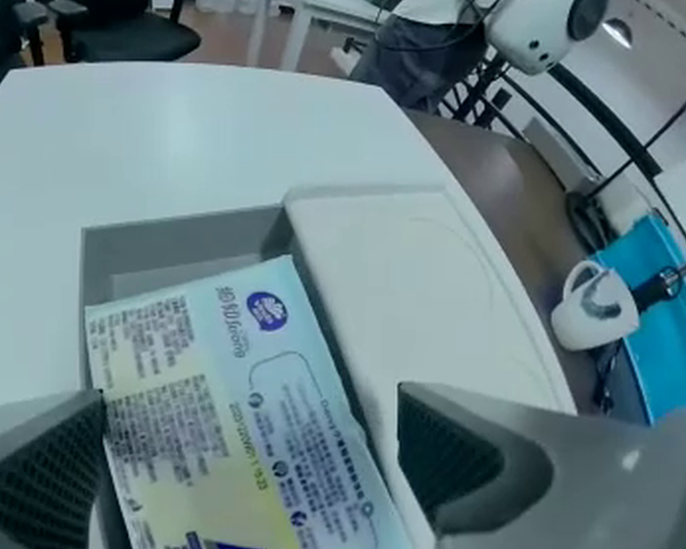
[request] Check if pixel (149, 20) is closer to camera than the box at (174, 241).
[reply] No.
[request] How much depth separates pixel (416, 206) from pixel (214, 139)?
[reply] Pixel (214, 139) is 43 mm farther back.
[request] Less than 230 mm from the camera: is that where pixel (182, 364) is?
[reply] Yes.
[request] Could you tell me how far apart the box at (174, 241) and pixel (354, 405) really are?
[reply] I'd say 143 mm.
